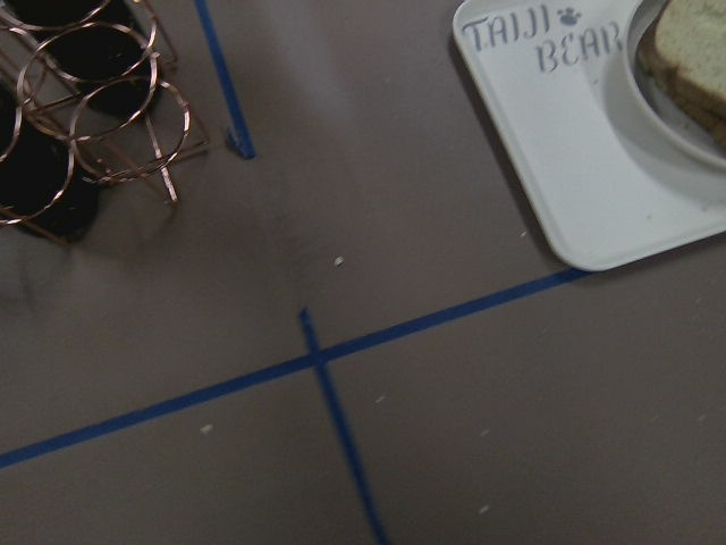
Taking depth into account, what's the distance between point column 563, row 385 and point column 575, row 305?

It comes to 61 mm.

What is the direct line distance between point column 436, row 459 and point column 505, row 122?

273 mm or so.

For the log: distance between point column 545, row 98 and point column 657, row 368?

About 234 mm.

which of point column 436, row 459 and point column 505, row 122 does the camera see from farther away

That would be point column 505, row 122.

